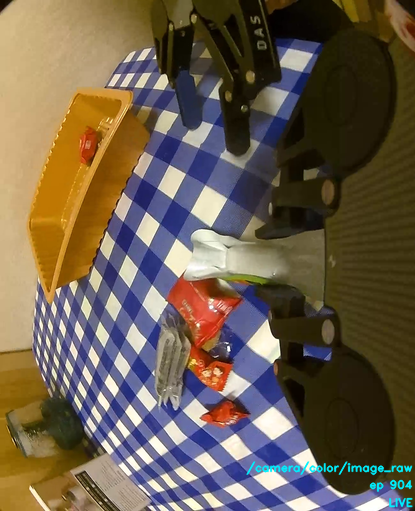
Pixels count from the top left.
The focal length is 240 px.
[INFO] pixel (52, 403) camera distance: 14.8 in
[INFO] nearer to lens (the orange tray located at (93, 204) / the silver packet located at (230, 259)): the silver packet
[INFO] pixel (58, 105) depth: 12.2 in
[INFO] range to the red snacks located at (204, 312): 6.6 in
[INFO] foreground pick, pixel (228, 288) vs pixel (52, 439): pixel (228, 288)
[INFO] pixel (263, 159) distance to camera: 6.8 in
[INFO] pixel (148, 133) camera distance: 9.6 in
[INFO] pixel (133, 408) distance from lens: 10.6 in
